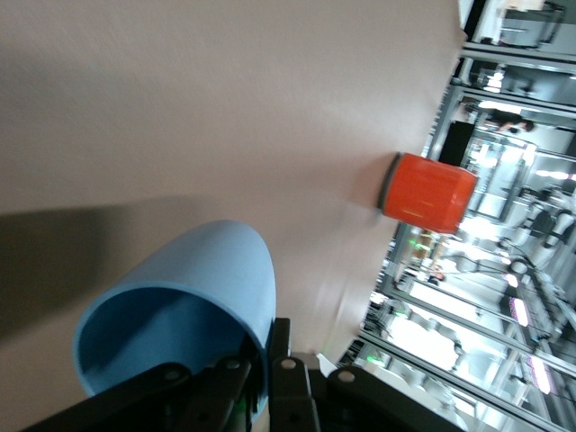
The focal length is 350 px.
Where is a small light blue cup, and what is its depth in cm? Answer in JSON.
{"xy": [186, 306], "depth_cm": 20.2}
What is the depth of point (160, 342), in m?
0.173
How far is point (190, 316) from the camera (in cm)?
20.0
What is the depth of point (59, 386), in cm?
23.3
